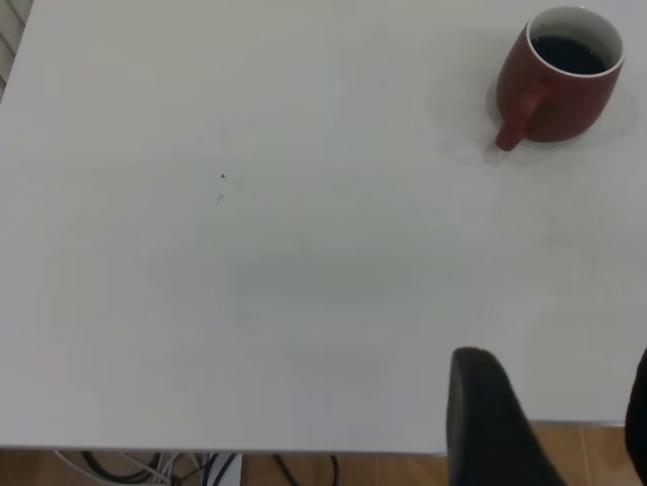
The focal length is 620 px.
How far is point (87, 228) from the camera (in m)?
0.53
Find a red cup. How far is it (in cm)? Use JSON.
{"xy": [556, 91], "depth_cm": 49.5}
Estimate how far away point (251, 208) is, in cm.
54.1
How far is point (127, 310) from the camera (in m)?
0.50
